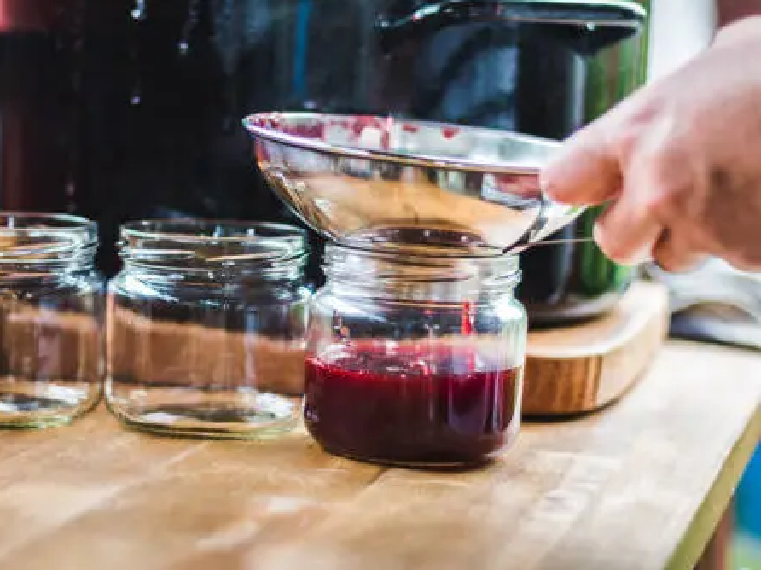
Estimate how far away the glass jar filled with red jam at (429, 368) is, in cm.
78.6
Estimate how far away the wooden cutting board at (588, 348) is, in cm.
86.8
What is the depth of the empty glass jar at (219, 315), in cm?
83.5
